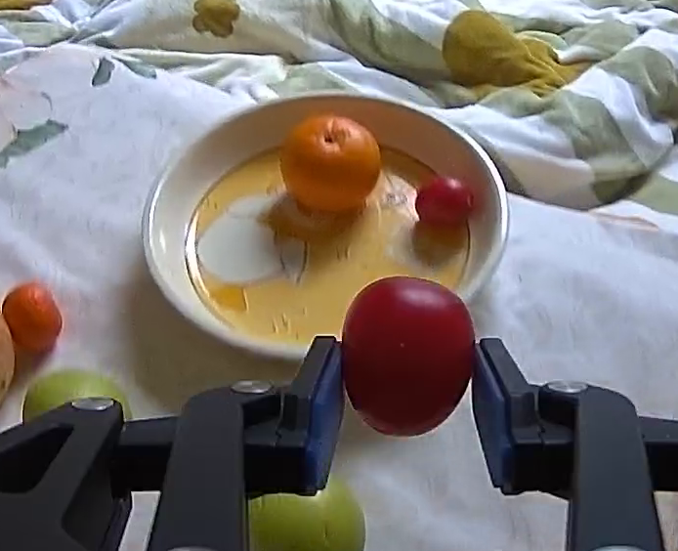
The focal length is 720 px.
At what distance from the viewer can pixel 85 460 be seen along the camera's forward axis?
0.269 feet

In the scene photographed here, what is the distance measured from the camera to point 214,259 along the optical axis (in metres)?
0.400

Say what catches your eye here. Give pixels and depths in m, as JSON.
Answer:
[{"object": "plate", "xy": [169, 257], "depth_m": 0.382}, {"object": "little red tomato", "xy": [444, 200], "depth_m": 0.391}, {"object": "floral cloth", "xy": [638, 286], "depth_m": 0.380}]

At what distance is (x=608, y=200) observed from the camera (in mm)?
672

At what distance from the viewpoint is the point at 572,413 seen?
0.100 metres

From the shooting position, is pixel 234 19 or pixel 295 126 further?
pixel 234 19

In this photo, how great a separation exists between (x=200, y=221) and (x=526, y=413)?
33.5cm

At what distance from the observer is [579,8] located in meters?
0.892

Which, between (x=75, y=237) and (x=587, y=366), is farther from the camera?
(x=75, y=237)

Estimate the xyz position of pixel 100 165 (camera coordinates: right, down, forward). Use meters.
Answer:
(-0.159, -0.069, 0.462)

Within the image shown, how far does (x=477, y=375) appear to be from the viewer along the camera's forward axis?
13.2cm

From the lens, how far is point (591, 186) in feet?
2.143

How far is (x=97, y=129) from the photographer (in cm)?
48.8

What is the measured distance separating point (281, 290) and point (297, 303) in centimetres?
1.2

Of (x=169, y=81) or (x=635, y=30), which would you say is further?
(x=635, y=30)

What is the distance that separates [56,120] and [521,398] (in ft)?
1.549

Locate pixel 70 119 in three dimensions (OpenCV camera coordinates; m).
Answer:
(-0.196, -0.108, 0.496)

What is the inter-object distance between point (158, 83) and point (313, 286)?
237 millimetres
